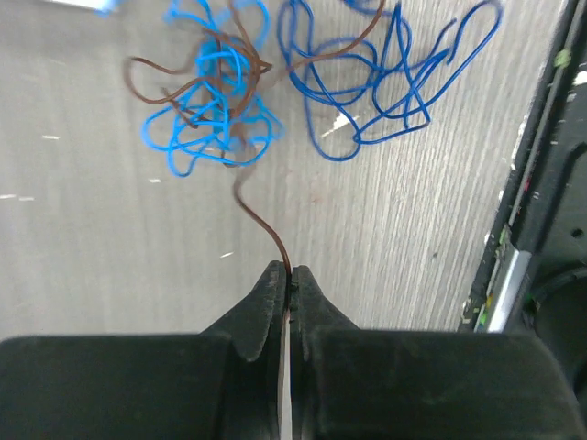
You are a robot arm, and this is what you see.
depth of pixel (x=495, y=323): 0.273 metres
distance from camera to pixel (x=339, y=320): 0.089 metres
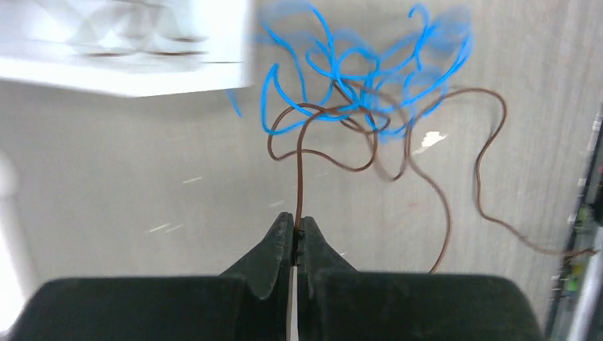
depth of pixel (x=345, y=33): 0.220 metres
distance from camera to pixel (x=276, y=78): 0.239 metres
